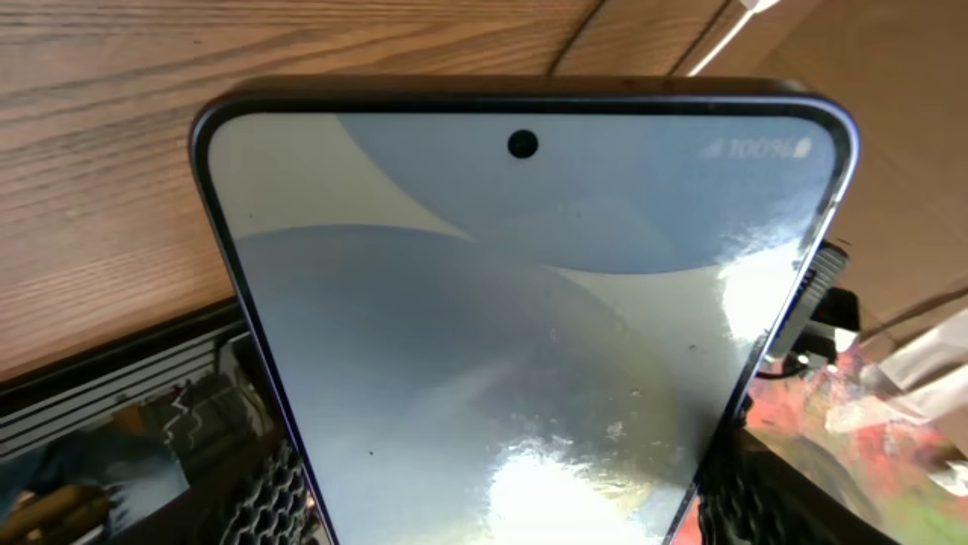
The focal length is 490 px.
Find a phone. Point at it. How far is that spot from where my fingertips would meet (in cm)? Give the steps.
Where the fingertips would meet: pixel (480, 447), depth ~ 9.5 cm
Phone: pixel (519, 244), depth ~ 6.5 cm
Forward = object depth - fingertip depth = 6.5 - 9.5 = -3.0 cm
Right of the fingertips ~ 0.5 cm
Down from the fingertips ~ -3.7 cm
Straight-line distance = sqrt(forward**2 + right**2 + down**2) = sqrt((-3.0)**2 + 0.5**2 + (-3.7)**2) = 4.8 cm
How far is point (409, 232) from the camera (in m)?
0.06
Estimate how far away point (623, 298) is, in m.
0.07
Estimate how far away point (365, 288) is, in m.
0.07
